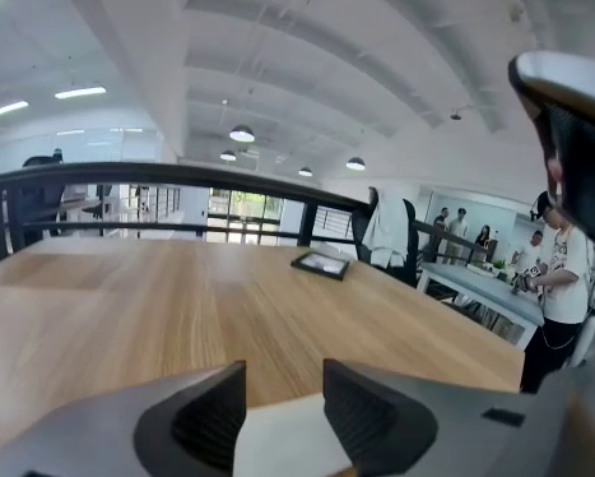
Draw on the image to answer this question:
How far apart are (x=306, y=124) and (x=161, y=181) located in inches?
204.90

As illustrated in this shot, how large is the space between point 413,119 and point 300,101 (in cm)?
257.5

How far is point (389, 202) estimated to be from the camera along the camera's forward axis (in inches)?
37.97

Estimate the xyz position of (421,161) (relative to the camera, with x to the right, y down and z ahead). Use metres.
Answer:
(2.915, -1.884, 4.128)

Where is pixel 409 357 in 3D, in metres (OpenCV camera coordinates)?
(0.172, 0.171, 0.233)

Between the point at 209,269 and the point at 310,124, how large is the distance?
18.050 feet

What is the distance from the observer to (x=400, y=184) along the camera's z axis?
4.664m

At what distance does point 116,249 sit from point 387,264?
1105 mm

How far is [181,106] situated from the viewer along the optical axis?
354.7 centimetres

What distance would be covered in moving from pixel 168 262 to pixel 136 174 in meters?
0.431

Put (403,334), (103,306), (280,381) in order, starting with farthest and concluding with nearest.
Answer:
(403,334) > (103,306) > (280,381)

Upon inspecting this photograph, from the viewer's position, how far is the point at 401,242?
3.098 ft

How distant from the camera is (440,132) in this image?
364.7 centimetres

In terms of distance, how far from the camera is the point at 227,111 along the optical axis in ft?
14.489

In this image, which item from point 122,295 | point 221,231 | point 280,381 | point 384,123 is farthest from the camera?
point 384,123

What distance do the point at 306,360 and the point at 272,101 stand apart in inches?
204.75

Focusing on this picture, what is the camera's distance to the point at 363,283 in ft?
1.708

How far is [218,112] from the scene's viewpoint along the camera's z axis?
14.792ft

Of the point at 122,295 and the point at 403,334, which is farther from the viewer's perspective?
the point at 403,334

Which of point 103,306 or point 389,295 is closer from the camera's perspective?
point 103,306

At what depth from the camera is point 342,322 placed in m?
0.307

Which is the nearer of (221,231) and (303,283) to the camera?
(303,283)

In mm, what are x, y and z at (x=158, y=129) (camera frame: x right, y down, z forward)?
(-2534, -2156, 2927)
